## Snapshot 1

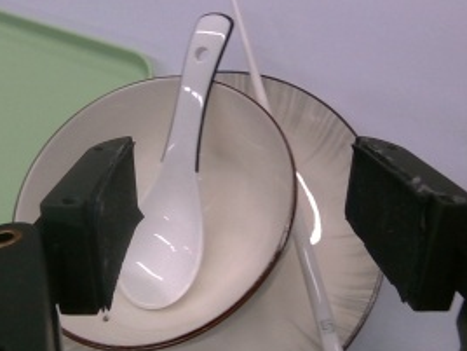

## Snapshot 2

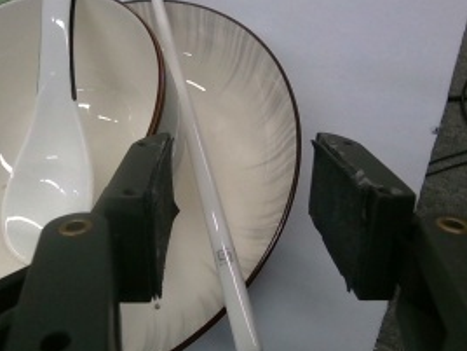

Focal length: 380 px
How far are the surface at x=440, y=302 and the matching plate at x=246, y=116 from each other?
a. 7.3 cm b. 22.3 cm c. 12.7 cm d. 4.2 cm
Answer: c
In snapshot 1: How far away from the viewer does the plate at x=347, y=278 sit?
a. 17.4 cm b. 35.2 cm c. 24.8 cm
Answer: a
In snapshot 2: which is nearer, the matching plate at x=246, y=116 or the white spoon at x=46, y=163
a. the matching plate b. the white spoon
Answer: b
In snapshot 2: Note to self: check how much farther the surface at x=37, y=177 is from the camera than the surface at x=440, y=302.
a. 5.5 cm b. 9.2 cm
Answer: b
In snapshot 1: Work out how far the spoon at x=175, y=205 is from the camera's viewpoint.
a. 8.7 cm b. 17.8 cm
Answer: b
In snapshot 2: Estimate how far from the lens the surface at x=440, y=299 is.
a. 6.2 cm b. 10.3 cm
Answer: a
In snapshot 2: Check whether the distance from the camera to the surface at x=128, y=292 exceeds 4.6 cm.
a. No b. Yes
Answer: b
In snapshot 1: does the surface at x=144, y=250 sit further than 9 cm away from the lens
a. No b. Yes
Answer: b
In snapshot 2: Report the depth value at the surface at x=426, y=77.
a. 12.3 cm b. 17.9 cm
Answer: b
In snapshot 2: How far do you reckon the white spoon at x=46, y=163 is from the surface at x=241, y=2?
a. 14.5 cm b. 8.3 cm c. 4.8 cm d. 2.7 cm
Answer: a
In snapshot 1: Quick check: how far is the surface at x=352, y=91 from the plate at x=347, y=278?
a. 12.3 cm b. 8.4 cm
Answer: a
